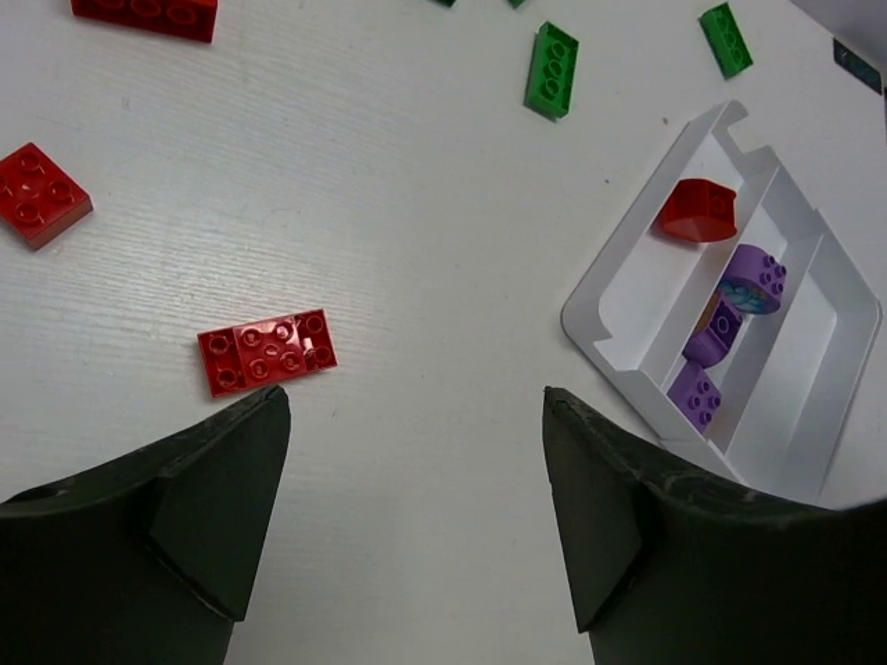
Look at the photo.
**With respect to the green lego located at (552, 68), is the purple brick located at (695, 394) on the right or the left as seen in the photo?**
right

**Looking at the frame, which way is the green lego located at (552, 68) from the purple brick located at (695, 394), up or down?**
up

